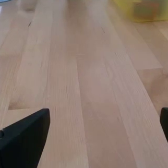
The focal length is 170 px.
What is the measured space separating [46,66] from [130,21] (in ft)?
0.789

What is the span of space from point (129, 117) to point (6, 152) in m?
0.167

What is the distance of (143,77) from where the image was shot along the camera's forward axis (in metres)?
0.258

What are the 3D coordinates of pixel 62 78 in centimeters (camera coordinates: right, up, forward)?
(-3.2, 0.8, 26.2)

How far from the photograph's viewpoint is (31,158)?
82mm

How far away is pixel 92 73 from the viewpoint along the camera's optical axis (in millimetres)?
269

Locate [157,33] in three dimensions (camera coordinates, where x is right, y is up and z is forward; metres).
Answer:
(0.159, 0.108, 0.357)

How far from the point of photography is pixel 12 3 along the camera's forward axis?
1.666 ft

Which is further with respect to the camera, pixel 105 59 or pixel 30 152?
pixel 105 59

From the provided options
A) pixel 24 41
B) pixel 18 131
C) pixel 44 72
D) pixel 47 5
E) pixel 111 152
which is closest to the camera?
pixel 18 131

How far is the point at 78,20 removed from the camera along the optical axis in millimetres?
414

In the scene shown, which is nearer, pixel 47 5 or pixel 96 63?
pixel 96 63

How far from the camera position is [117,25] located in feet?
1.274

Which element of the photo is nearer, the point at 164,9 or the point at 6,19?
the point at 164,9

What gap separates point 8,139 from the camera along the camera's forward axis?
0.067m

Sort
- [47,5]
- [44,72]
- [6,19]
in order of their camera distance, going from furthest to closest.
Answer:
1. [47,5]
2. [6,19]
3. [44,72]

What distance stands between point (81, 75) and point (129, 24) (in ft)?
0.676

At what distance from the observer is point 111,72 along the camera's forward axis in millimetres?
269

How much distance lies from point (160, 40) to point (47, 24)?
253 mm

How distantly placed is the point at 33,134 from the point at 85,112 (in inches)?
5.28

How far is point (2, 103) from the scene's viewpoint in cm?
22.9

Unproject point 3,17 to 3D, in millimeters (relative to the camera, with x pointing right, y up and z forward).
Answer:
(-200, 165, 434)

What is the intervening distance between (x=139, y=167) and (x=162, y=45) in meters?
0.247
